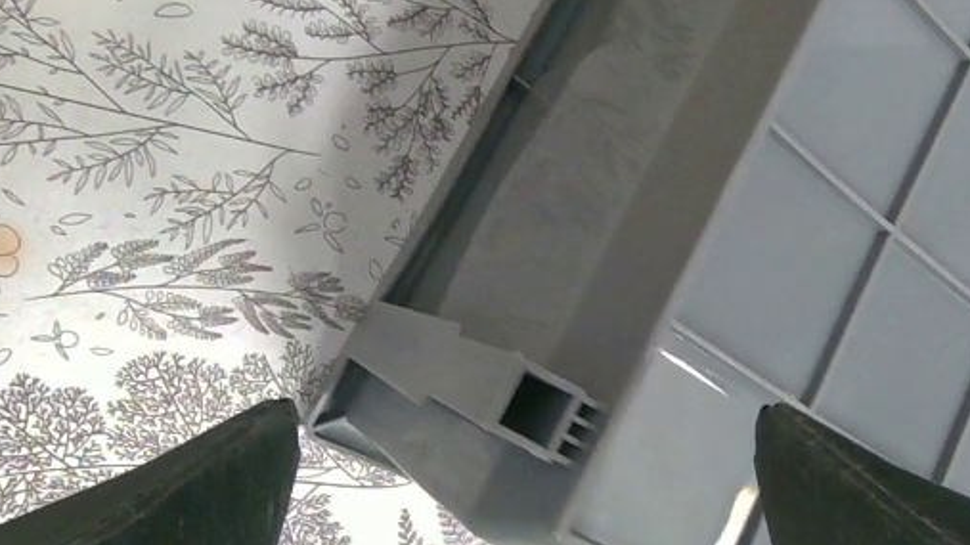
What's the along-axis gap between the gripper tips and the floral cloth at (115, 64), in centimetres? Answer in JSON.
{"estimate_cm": 15.2}
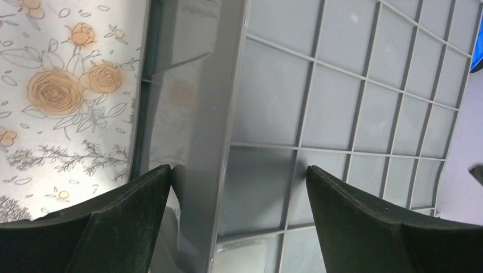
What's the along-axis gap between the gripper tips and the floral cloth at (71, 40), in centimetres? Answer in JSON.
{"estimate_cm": 11.9}
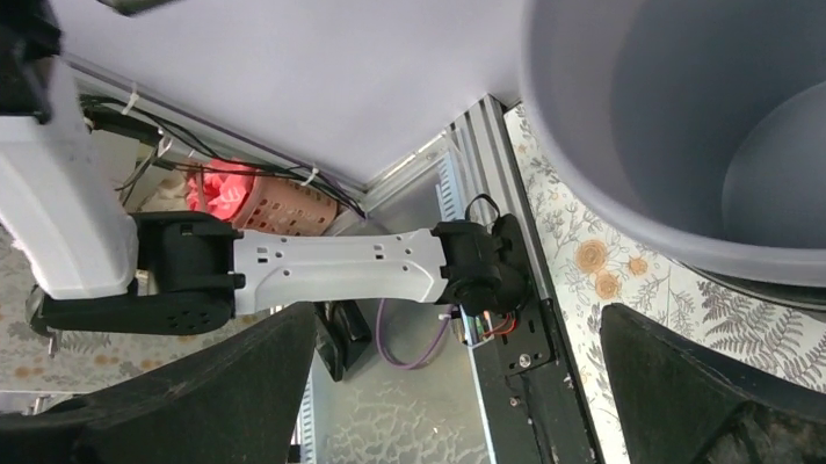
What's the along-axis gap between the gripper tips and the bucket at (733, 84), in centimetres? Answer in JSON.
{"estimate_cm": 25.4}
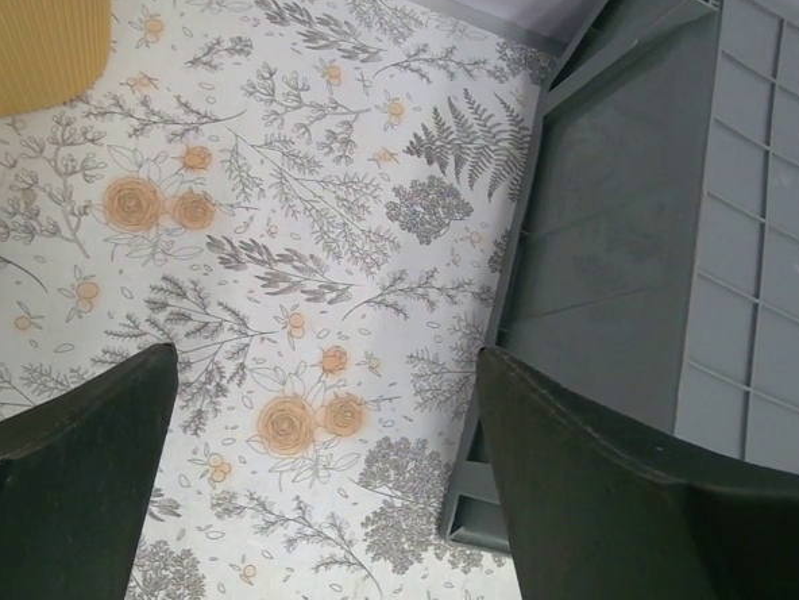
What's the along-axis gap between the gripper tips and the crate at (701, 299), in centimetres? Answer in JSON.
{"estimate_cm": 11.0}
